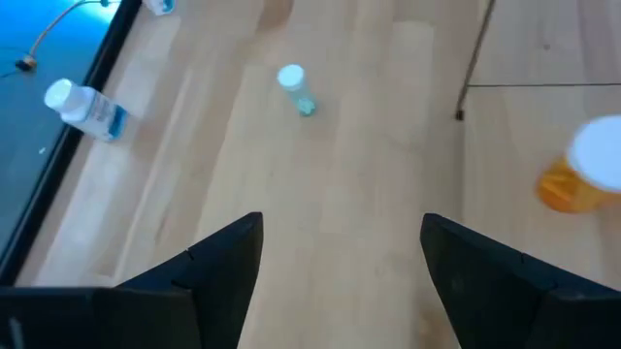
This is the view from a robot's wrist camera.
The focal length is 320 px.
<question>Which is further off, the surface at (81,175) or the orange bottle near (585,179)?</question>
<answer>The surface at (81,175).</answer>
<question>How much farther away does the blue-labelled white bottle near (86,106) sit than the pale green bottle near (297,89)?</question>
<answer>72 millimeters.</answer>
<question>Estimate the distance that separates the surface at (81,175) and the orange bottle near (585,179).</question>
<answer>540 millimeters.</answer>
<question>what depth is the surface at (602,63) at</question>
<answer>301 millimeters.</answer>
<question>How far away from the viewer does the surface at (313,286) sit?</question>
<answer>299 millimeters.</answer>
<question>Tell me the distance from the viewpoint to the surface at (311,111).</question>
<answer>367 millimeters.</answer>
